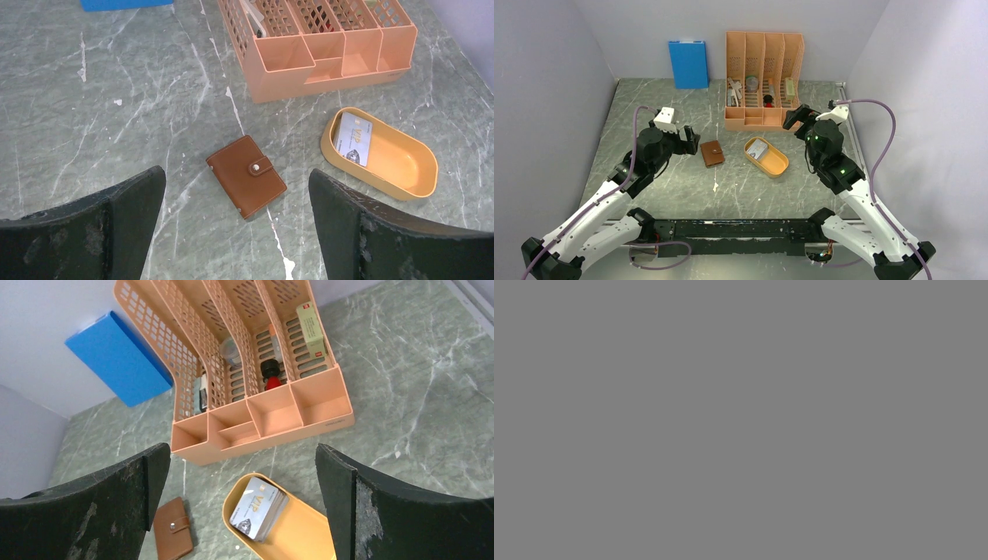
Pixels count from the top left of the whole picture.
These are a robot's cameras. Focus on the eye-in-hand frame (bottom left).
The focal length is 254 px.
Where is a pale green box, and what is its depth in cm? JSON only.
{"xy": [311, 327], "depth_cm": 50.2}
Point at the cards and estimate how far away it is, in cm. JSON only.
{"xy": [257, 507], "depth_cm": 40.8}
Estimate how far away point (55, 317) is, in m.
0.574
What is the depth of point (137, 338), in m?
0.621
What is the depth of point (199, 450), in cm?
47.1
